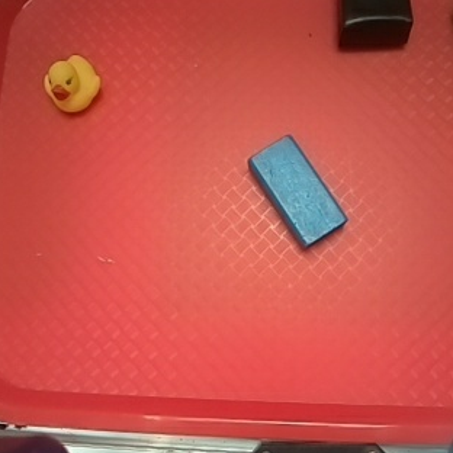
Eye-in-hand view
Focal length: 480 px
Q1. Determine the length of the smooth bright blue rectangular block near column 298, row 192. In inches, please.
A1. About 2.4 in, I think.

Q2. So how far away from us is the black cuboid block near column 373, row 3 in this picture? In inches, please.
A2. Around 10.9 in.

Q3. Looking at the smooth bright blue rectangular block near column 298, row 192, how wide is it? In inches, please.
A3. Roughly 1.2 in.

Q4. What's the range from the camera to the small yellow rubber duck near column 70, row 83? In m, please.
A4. That's 0.281 m.

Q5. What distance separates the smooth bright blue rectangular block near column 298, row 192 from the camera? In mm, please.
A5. Estimated at 273 mm.

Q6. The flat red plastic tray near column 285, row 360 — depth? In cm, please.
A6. Roughly 28.0 cm.

